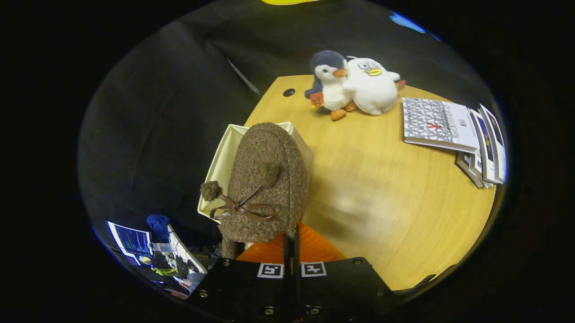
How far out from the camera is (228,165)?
37.0cm

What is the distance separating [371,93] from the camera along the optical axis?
0.290m

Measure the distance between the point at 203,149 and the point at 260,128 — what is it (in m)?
0.839

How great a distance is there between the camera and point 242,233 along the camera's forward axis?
106mm

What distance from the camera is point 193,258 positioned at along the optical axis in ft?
1.633

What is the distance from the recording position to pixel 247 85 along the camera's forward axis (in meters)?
0.845

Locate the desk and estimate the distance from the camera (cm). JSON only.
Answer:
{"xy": [386, 201], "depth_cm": 29.3}

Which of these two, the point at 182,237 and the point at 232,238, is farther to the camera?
the point at 182,237

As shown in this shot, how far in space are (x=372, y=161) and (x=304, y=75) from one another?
22.45 inches

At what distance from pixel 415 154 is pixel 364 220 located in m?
0.241

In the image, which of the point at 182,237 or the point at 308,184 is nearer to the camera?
the point at 308,184

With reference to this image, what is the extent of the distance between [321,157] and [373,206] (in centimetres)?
20.6

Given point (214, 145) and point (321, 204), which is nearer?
point (321, 204)

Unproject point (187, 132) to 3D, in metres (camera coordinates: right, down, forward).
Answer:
(-0.602, -0.233, 0.672)

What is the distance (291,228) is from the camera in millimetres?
114

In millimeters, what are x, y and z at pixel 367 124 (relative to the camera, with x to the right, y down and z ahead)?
(221, -145, 374)

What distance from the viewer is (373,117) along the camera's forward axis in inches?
14.67

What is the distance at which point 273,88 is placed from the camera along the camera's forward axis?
63.4 centimetres
